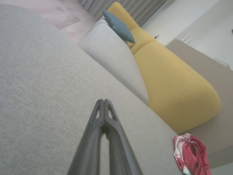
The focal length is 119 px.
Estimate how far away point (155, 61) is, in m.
1.133
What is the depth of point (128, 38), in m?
1.687
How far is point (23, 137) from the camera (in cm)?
14.3
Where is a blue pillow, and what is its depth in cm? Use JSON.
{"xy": [118, 26], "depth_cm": 155.1}
